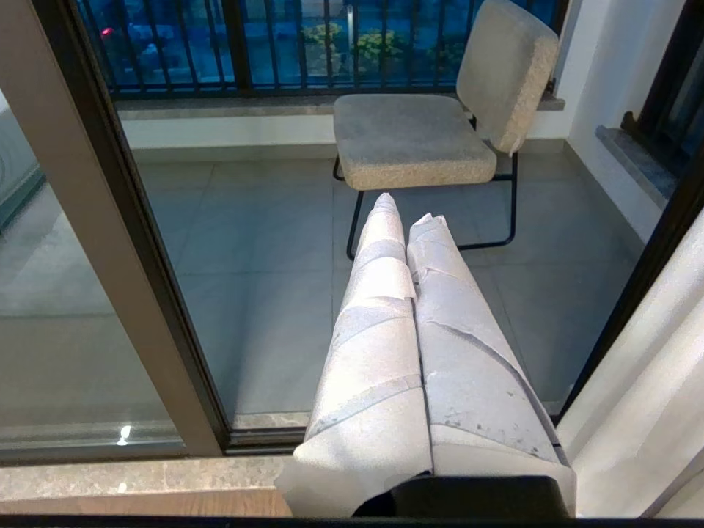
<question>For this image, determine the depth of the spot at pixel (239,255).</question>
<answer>About 1730 millimeters from the camera.</answer>
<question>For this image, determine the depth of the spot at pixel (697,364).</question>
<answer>About 671 millimeters from the camera.</answer>
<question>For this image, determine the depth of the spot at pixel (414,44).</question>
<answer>About 2101 millimeters from the camera.</answer>
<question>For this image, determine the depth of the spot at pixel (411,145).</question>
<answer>About 1590 millimeters from the camera.</answer>
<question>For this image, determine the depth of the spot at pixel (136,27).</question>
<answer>About 2007 millimeters from the camera.</answer>
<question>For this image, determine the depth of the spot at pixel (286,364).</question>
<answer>About 1400 millimeters from the camera.</answer>
